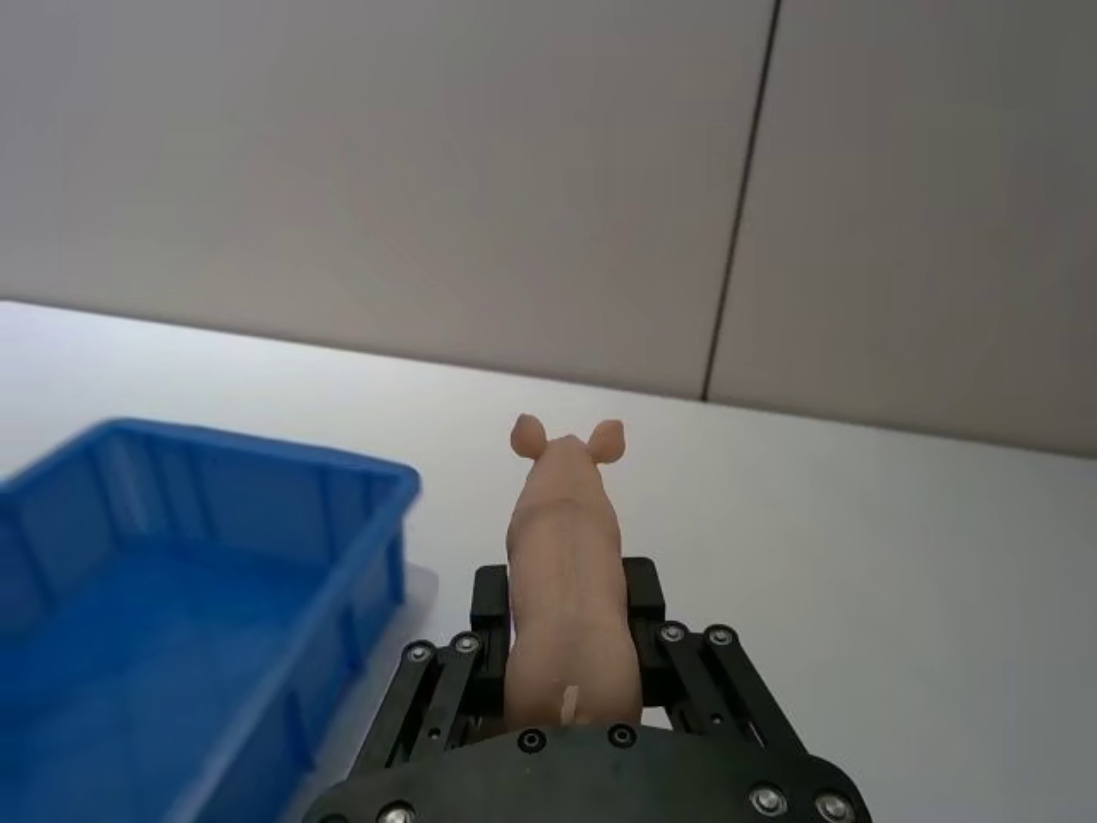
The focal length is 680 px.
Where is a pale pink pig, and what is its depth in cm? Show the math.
Location: (566, 516)
Endpoints: (509, 570), (621, 570)
Span in pixels = 621 - 509 = 112 px
Actual span ≈ 2.6 cm
Depth = focal length × actual span / span in pixels = 680 × 2.6 / 112 = 15.8 cm
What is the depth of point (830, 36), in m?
0.423
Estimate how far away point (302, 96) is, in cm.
51.4
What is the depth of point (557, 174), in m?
0.501
